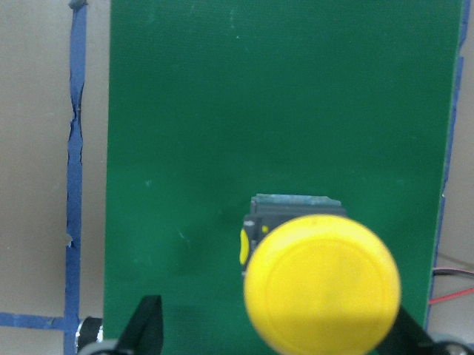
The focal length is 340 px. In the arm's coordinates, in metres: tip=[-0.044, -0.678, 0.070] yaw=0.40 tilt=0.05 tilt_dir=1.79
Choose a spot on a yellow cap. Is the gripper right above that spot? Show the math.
Yellow cap: pixel (321, 288)
Where the gripper would land: (263, 301)
Error right in the image ≈ 0.014 m
Error up in the image ≈ 0.027 m
Image right, in the arm's axes = (cos(yaw), sin(yaw)) = (cos(0.40), sin(0.40)) = (0.921, 0.389)
Image up, in the arm's axes = (-sin(yaw), cos(yaw)) = (-0.389, 0.921)
Move = error right × image right + error up × image up = 0.014 × (0.921, 0.389) + 0.027 × (-0.389, 0.921) = (0.002, 0.030) m
Target = tip + move = (-0.044, -0.678) + (0.002, 0.030) = (-0.042, -0.648) m
Distance to move = √(0.002² + 0.030²) = 0.030 m
Lined up (within 0.02 m)? 0.030 ≥ 0.02, so no
